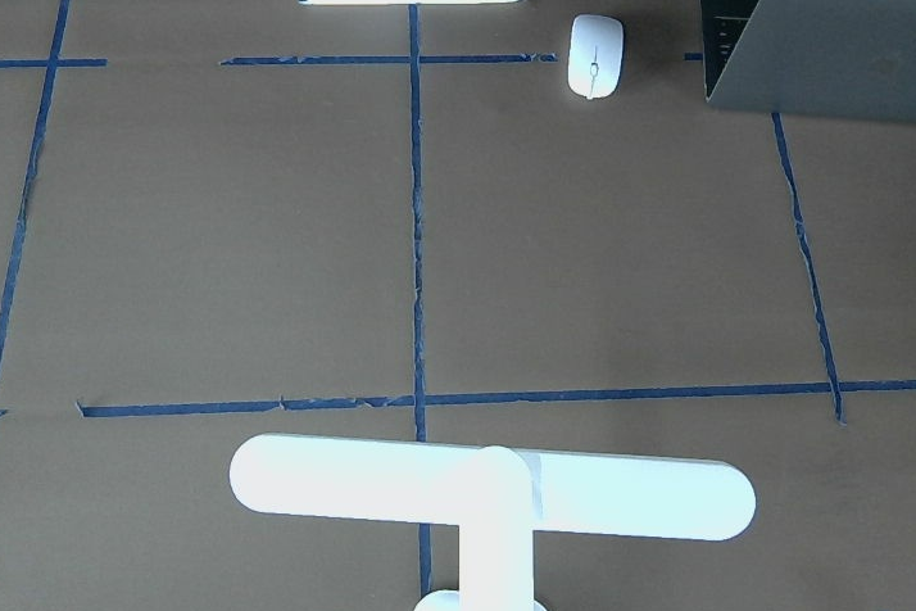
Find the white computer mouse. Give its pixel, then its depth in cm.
(594, 69), 97.3 cm
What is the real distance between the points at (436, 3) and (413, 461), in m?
0.698
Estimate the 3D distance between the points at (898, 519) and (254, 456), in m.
0.620
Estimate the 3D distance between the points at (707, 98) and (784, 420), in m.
0.365
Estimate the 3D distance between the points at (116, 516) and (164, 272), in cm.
23.9
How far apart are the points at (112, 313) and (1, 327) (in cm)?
10.4
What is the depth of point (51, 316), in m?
0.852
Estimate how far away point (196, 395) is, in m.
0.830
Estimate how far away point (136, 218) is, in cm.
89.7
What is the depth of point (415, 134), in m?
0.959
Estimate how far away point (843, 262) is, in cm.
91.8
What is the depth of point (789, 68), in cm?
89.7
